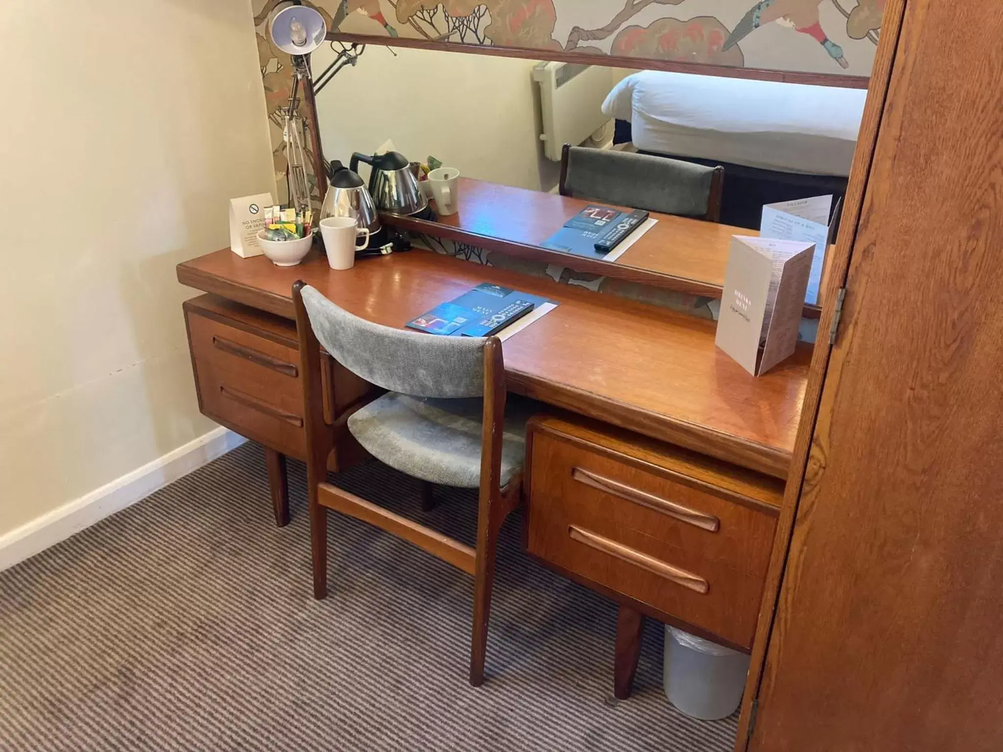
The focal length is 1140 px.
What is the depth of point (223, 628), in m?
2.930
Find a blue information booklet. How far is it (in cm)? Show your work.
Location: (477, 312)
Opposite edges: (409, 327), (546, 298)
Apparent span = √((546 − 409)² + (327 − 298)²) = 140 px
Real span ≈ 33.6 cm
Depth = focal length × real span ÷ apparent span = 1140 × 33.6 ÷ 140 = 273.6 cm
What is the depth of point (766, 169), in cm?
266.3
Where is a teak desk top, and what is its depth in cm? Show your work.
Location: (564, 348)
Opposite edges: (182, 263), (800, 413)
Apparent span = √((800 − 182)² + (413 − 263)²) = 636 px
Real span ≈ 142.8 cm
Depth = focal length × real span ÷ apparent span = 1140 × 142.8 ÷ 636 = 256.0 cm
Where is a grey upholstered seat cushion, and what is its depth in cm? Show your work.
Location: (439, 436)
Opposite edges: (348, 428), (525, 442)
Apparent span = √((525 − 348)² + (442 − 428)²) = 178 px
Real span ≈ 42.4 cm
Depth = focal length × real span ÷ apparent span = 1140 × 42.4 ÷ 178 = 271.6 cm
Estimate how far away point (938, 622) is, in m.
2.052
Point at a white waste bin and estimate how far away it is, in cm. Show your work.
Location: (703, 675)
Opposite edges: (665, 627), (734, 711)
Apparent span = √((734 − 665)² + (711 − 627)²) = 109 px
Real span ≈ 25.3 cm
Depth = focal length × real span ÷ apparent span = 1140 × 25.3 ÷ 109 = 264.6 cm
